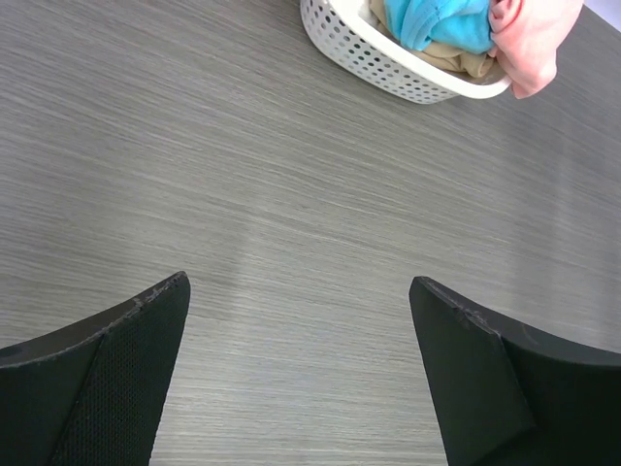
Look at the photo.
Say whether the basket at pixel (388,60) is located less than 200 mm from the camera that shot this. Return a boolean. False
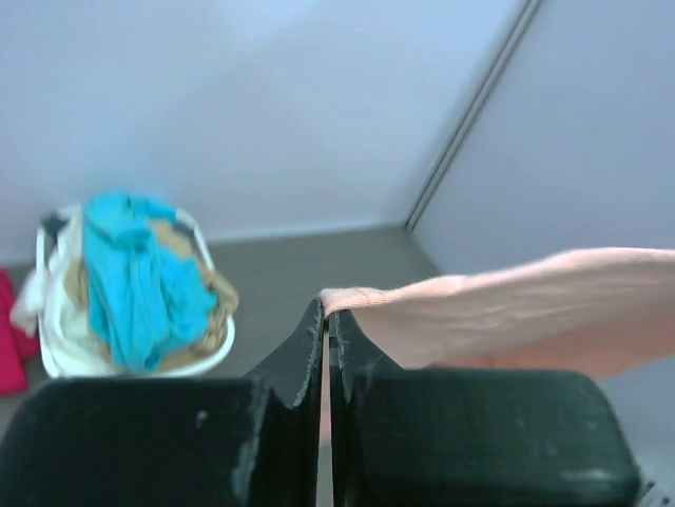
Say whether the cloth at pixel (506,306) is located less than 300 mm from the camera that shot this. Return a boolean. True
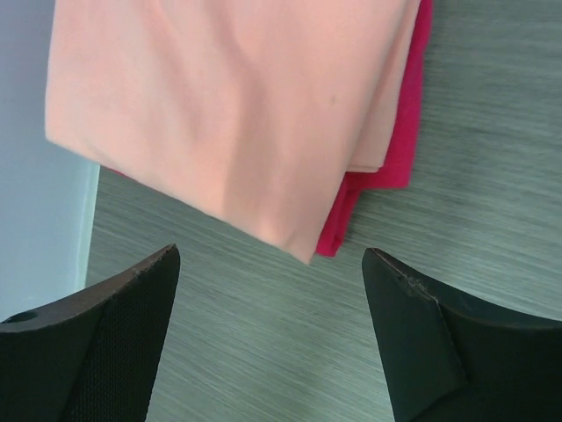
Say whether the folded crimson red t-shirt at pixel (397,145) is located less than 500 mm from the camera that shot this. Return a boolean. True
